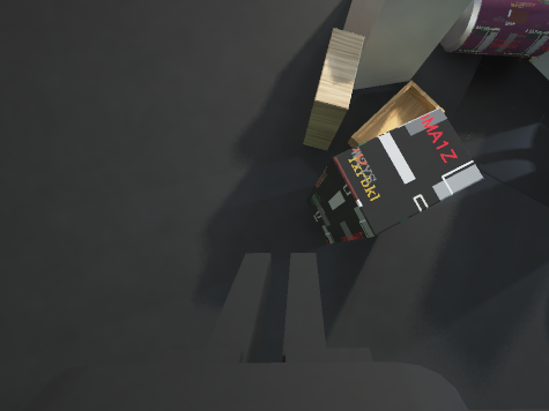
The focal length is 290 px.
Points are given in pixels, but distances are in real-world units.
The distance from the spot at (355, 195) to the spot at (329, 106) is 0.10 m.
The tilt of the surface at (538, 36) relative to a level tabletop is 66°.
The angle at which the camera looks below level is 81°.
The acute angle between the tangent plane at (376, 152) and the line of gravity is 90°.
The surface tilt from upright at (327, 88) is 90°.
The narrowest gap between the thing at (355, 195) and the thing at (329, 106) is 0.04 m.
